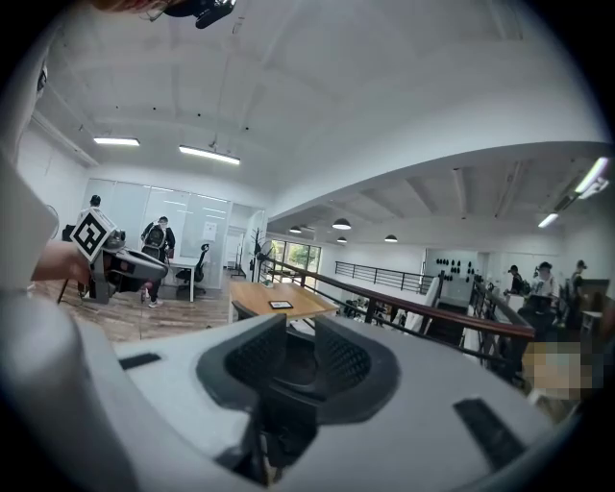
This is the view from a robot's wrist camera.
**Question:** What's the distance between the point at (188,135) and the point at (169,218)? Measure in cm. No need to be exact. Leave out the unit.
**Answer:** 199

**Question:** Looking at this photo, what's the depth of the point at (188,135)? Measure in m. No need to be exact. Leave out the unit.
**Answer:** 2.32

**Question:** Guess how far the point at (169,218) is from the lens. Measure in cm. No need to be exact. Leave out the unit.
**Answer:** 272

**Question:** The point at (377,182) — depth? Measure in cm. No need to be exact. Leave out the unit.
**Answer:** 141

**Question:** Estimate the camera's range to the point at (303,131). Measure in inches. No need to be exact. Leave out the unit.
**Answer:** 98

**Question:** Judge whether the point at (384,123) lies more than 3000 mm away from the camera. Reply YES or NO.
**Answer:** NO.

